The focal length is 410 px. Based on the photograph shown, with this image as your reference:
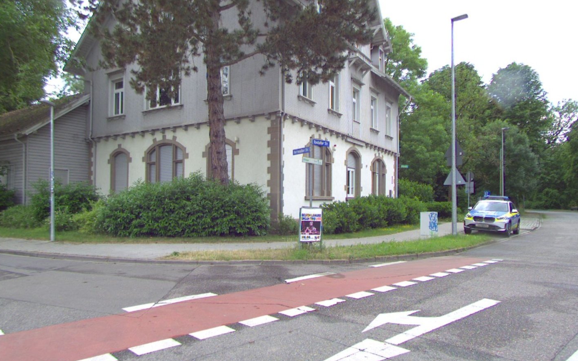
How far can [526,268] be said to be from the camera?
933 cm

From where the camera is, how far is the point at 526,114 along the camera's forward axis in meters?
58.2

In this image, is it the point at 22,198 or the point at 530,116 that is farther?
the point at 530,116

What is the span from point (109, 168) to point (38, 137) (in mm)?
3889

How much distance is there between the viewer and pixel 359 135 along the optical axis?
23616mm

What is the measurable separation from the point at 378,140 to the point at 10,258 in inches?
850

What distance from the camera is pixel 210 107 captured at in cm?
1434

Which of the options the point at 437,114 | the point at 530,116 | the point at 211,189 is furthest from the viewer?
the point at 530,116

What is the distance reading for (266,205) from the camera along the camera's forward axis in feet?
46.0

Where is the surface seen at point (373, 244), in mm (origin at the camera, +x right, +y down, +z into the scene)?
(2510, 1872, 12502)

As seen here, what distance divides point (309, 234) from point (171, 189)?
5.10 m

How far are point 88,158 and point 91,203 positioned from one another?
31.4 feet

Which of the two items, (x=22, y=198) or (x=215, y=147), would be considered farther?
(x=22, y=198)

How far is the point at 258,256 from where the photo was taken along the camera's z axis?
10.0 meters

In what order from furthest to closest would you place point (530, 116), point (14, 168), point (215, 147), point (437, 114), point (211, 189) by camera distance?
point (530, 116), point (437, 114), point (14, 168), point (215, 147), point (211, 189)

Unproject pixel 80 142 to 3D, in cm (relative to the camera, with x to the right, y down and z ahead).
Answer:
(-1207, -211, 2260)

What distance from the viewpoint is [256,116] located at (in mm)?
16913

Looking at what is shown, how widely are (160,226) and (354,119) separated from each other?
13495 millimetres

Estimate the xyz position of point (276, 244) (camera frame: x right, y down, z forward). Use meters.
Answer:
(-0.42, 1.93, 12.68)

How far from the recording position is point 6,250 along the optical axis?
1091cm

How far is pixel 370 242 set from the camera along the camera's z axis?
1397 centimetres

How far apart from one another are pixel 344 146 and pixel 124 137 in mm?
11796

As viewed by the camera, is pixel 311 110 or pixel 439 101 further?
pixel 439 101
